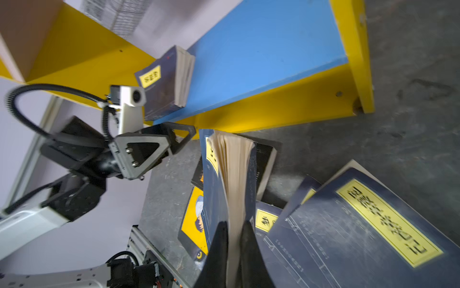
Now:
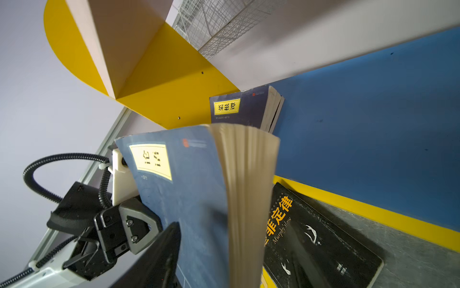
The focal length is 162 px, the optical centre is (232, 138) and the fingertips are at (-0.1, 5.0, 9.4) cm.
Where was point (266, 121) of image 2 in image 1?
[180, 76]
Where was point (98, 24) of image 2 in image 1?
out of view
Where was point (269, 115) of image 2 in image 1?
[182, 71]
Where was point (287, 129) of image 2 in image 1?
[198, 78]
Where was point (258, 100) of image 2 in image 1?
[172, 60]
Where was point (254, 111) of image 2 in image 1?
[171, 71]
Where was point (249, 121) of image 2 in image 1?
[169, 80]
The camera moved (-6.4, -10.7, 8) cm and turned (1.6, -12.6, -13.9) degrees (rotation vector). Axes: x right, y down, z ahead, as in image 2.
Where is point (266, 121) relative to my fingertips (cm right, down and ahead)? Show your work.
In image 1: (180, 76)
Lens distortion: small, but non-square pixels can throw off triangulation
Estimated depth ≈ 30.3 cm
Right of the camera = (x − centre x) × depth ÷ focal length = (266 − 232) × 30.3 ÷ 162 = 6.4 cm
Down from the camera = (y − centre y) × depth ÷ focal length = (121 − 138) × 30.3 ÷ 162 = -3.2 cm
From the fingertips = (right, down, depth) − fingertips = (6.4, -3.2, 30.3) − (-0.1, 5.0, 9.4) = (6.5, -8.2, 20.9) cm
Would closing now pinch that exact spot? no
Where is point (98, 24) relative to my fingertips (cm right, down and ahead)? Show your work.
In image 1: out of view, so can't triangulate
Estimated depth ≈ 9.4 cm
Right of the camera ≈ -7.8 cm
Down from the camera ≈ -6.2 cm
From the fingertips = (right, down, depth) − fingertips = (-7.8, -6.2, 9.4) − (-0.1, 5.0, 9.4) = (-7.7, -11.2, 0.0) cm
Would closing now pinch that exact spot? no
